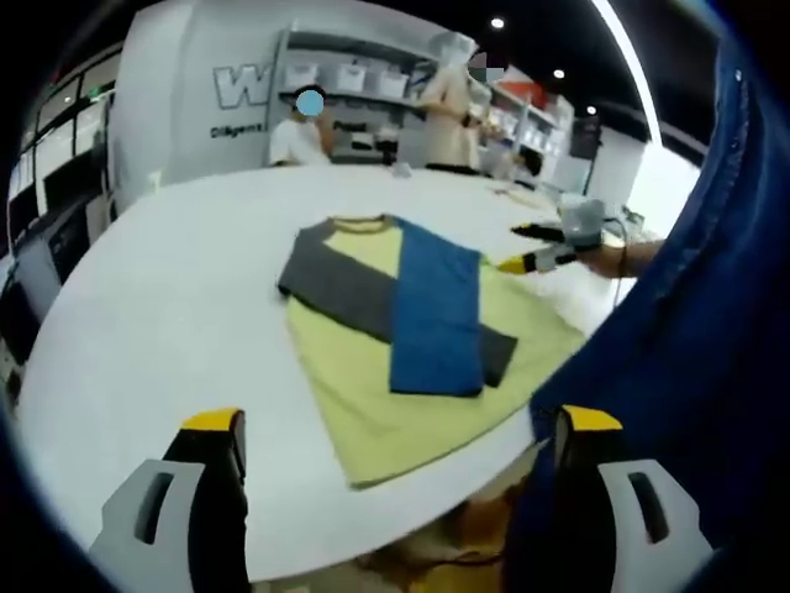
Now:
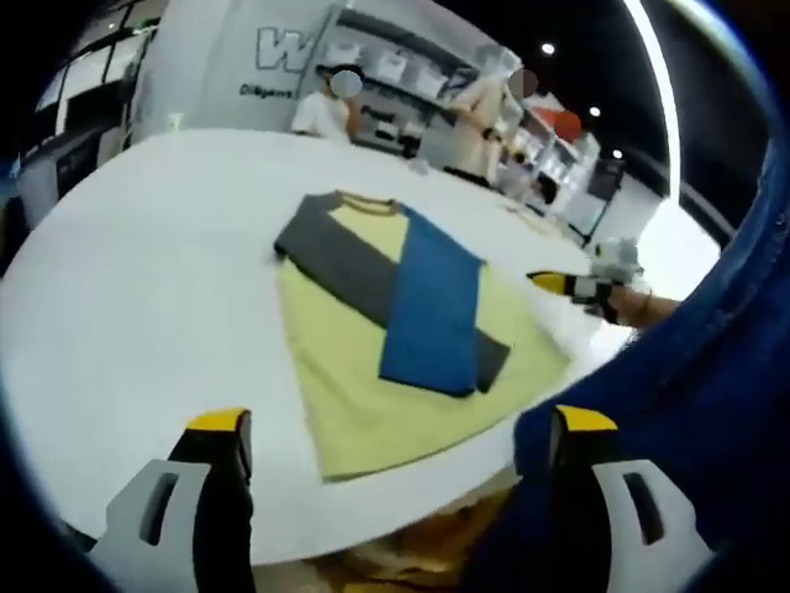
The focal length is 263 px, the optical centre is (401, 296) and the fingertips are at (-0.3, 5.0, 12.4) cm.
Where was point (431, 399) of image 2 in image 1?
[442, 403]
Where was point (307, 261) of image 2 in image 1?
[310, 294]
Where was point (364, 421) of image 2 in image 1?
[381, 433]
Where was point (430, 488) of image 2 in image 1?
[451, 483]
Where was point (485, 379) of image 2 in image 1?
[495, 374]
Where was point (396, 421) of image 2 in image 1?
[411, 429]
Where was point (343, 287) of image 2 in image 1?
[346, 312]
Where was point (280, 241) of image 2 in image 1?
[282, 281]
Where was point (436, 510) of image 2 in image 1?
[470, 500]
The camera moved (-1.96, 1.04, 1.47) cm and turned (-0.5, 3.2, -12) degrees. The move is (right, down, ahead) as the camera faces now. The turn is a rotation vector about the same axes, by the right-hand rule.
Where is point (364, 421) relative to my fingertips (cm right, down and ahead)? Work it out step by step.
Match in image 1: (381, 433)
Lens distortion: small
Corrected for the turn = (381, 433) rotated by (0.5, -3.2, 12) degrees = (338, 423)
Shift in x = 338 - 364 = -26 px
Pixels from centre = 338 - 401 = -63 px
Depth = (focal length · move right - pixels from centre · move ahead) / shift = (263 · (-1.96) - (-63) · 1.47) / (-26) = (-515.48 - (-92.61)) / (-26) = -422.87 / (-26) = 16.3 cm
Right of the camera ≈ -2.5 cm
Down from the camera ≈ 8.5 cm
From the fingertips = (right, down, depth) - fingertips = (-2.5, 8.5, 16.3) - (-0.3, 5.0, 12.4) = (-2.2, 3.5, 3.9) cm
If I closed now, would that point be between the fingertips? no
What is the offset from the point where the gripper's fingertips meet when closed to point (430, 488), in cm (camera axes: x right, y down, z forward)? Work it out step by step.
Match in image 1: (451, 483)
Lens distortion: too large to triangulate
Estimated depth ≈ 14.5 cm
Right of the camera ≈ 2.0 cm
Down from the camera ≈ 13.3 cm
From the fingertips = (right, down, depth) - fingertips = (2.0, 13.3, 14.5) - (-0.3, 5.0, 12.4) = (2.3, 8.3, 2.1) cm
If I closed now, would that point be between the fingertips? no
